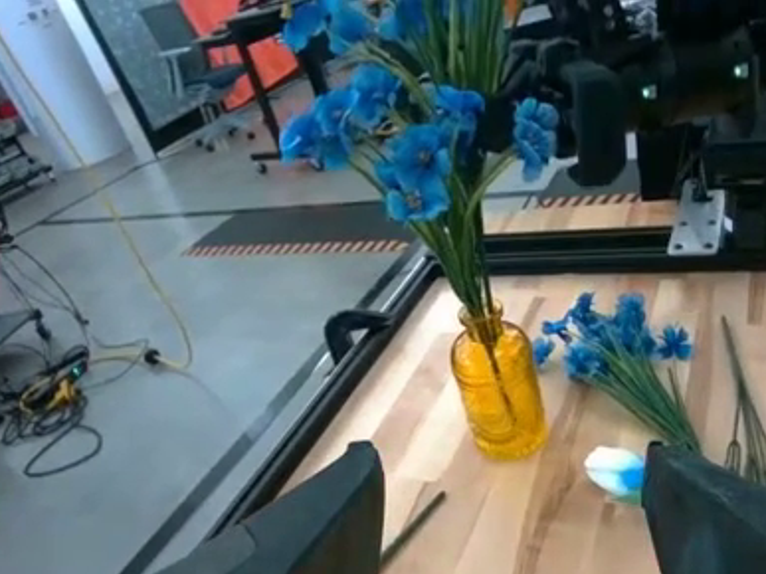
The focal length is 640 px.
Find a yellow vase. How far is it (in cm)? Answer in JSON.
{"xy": [489, 355], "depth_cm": 48.2}
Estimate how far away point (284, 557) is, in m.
0.07
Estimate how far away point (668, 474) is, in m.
0.10
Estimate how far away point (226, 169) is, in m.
4.75
